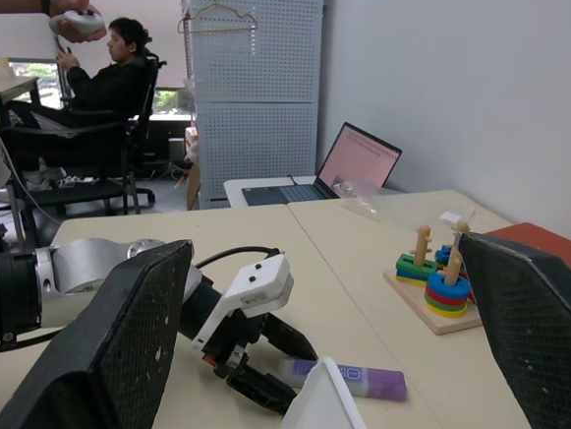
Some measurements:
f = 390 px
### Camera-to-point at column 224, row 345 range?
339 millimeters

### The point at column 187, row 402 or the point at column 124, row 301: which one is nearer the camera?
the point at column 124, row 301

### Estimate depth: the point at column 469, row 272.
98 millimeters

